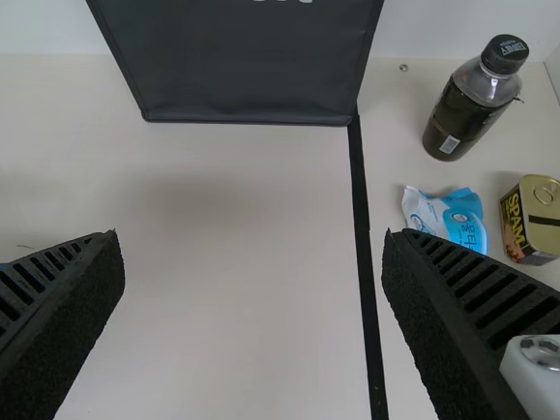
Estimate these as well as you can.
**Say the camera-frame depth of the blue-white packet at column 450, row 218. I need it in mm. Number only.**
429

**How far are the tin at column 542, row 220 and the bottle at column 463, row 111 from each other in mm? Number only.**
157

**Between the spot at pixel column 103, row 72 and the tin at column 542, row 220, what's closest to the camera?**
tin at column 542, row 220

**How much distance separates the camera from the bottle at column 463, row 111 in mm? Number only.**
445

